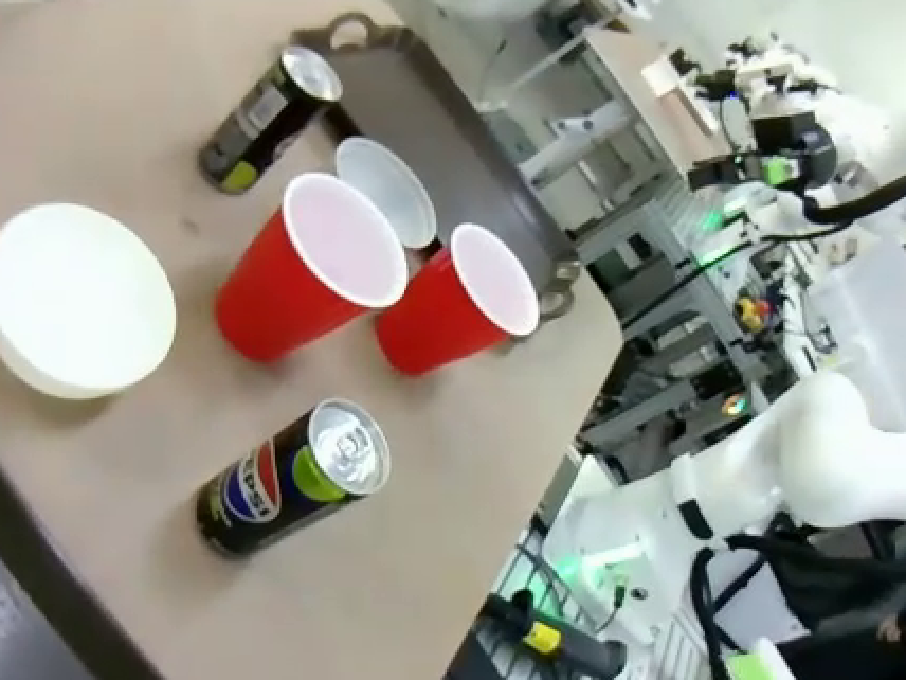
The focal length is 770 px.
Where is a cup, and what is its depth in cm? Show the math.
Pixel: (324, 265)
Endpoints: (266, 361), (370, 201)
Span in pixels = √((370 - 266)² + (361 - 201)²) = 191 px
Actual span ≈ 12.6 cm
Distance = focal length × actual span / span in pixels = 770 × 12.6 / 191 = 50.8 cm
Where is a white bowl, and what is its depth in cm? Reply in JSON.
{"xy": [79, 301], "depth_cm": 36.8}
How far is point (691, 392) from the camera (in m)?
2.730
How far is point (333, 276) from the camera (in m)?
0.469
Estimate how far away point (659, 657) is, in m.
1.012
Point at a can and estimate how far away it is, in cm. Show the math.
Pixel: (329, 460)
Endpoints: (270, 440), (311, 521)
Span in pixels = √((311 - 270)² + (521 - 440)²) = 91 px
Actual span ≈ 4.6 cm
Distance = focal length × actual span / span in pixels = 770 × 4.6 / 91 = 38.9 cm
